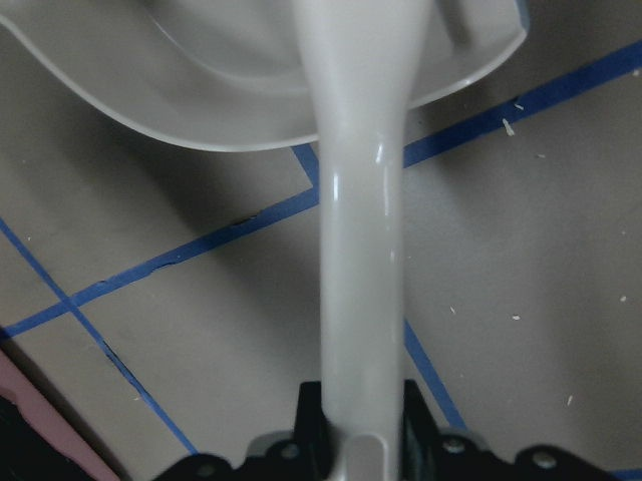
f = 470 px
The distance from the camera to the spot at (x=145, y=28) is 21.7 centimetres.
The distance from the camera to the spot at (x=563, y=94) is 18.9 centimetres.
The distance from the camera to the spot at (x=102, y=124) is 26.3 centimetres.
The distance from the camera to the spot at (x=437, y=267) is 24.6 centimetres.
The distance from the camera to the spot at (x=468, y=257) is 23.8 centimetres.
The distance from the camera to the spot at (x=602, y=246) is 21.5 centimetres.
